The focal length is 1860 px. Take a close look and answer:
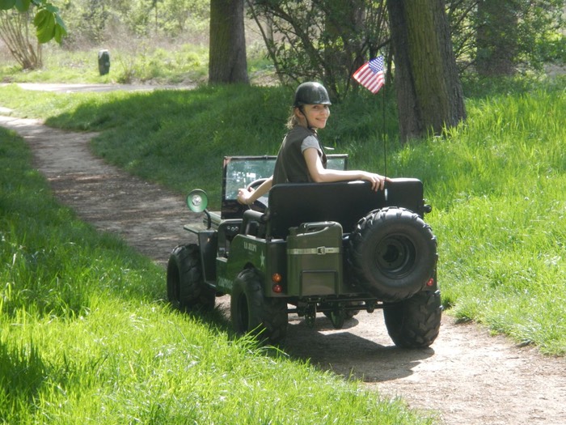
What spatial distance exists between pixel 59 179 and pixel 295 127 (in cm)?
1940

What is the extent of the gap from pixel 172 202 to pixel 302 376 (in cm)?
1583

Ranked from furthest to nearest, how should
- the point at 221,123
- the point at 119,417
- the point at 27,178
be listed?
the point at 221,123
the point at 27,178
the point at 119,417

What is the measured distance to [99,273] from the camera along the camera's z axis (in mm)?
13781

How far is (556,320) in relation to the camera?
1219 cm

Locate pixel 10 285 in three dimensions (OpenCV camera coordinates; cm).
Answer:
(-177, 47, 1209)

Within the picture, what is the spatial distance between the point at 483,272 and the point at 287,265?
4.03m

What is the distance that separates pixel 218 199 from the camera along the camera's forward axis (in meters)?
24.8

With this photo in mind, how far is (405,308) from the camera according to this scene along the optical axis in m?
12.0

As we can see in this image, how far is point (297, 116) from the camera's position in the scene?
12.0m

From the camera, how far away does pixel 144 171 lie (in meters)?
31.3

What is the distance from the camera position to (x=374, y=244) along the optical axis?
1093cm

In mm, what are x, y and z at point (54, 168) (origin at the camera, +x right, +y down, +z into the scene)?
(-4101, -784, 33437)

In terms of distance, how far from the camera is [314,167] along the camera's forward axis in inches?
456

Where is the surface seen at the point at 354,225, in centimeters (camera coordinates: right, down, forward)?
(45, 8, 1176)

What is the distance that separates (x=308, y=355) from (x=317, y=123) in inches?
59.5

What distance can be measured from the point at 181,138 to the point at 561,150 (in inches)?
594

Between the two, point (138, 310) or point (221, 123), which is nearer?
point (138, 310)

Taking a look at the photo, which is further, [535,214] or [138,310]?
[535,214]

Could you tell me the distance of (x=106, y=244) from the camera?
1756 centimetres

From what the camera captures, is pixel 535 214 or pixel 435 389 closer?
pixel 435 389

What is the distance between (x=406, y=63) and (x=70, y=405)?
15380 millimetres

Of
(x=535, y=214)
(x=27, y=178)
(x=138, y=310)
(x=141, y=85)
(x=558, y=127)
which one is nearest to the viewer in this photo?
(x=138, y=310)
